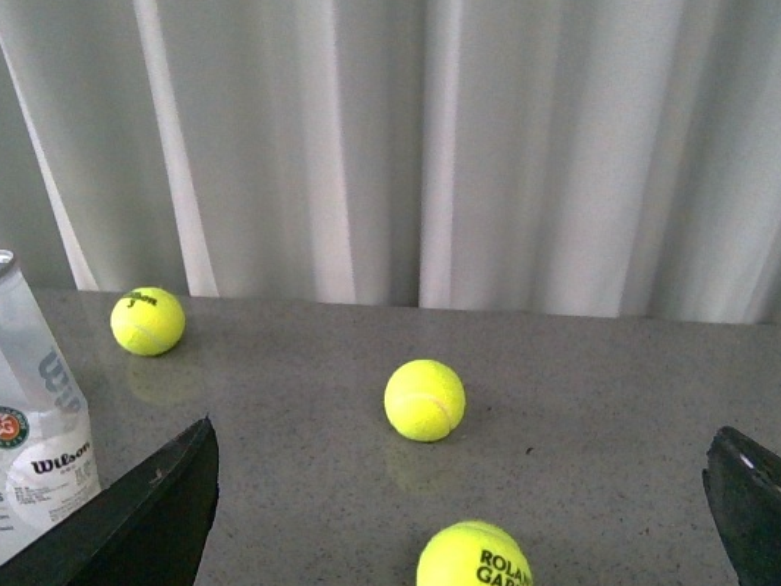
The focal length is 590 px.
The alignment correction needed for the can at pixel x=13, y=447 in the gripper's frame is twenty-one centimetres left and fourteen centimetres down.
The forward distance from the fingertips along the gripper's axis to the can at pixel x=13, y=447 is fifteen centimetres.
